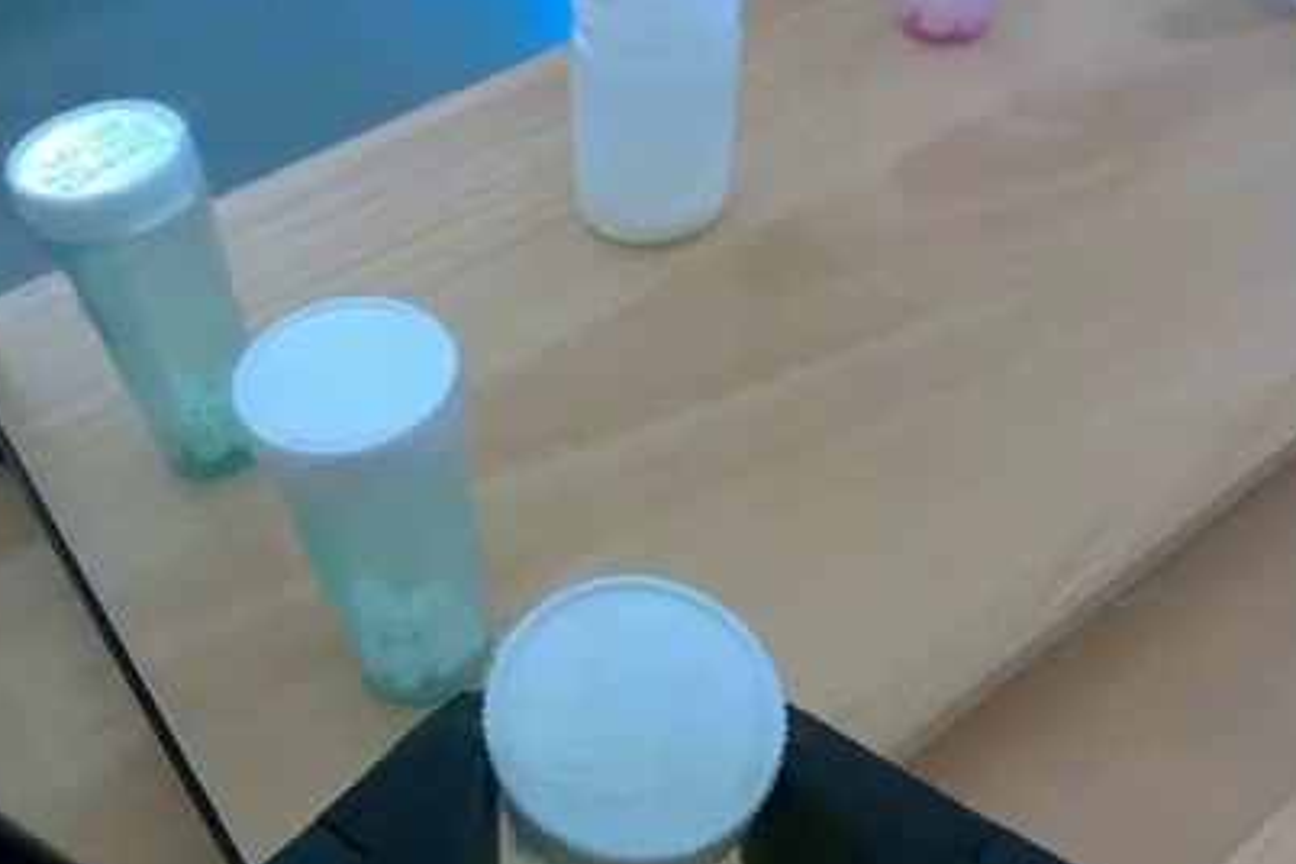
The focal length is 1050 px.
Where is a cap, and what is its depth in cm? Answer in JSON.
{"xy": [523, 791], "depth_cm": 8.8}
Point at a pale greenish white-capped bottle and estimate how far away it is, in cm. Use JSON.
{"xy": [633, 746], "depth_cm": 8.8}
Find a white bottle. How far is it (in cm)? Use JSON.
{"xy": [652, 117], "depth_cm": 20.6}
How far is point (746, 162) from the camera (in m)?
0.240
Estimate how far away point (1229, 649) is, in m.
0.209
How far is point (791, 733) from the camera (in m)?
0.094
